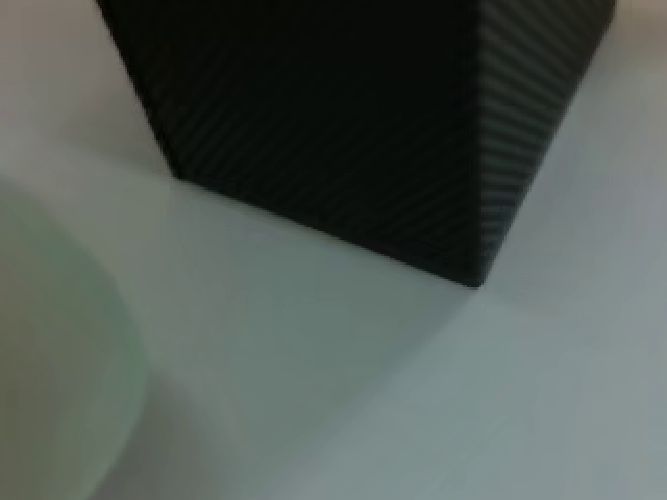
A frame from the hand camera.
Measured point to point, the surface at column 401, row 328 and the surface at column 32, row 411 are 7.5 centimeters apart.
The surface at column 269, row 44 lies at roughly 20.4 centimeters from the camera.
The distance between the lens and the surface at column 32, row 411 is 22.5 centimeters.
